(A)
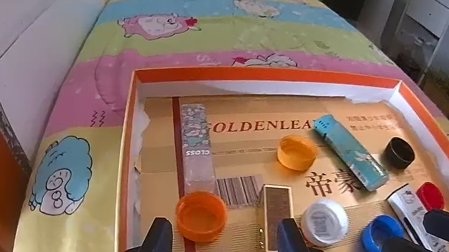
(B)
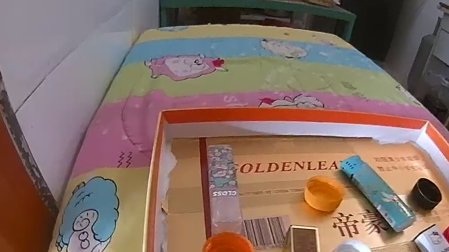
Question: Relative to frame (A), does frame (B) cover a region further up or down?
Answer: up

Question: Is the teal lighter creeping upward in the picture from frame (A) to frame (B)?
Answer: no

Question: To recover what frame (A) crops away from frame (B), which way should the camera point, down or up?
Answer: up

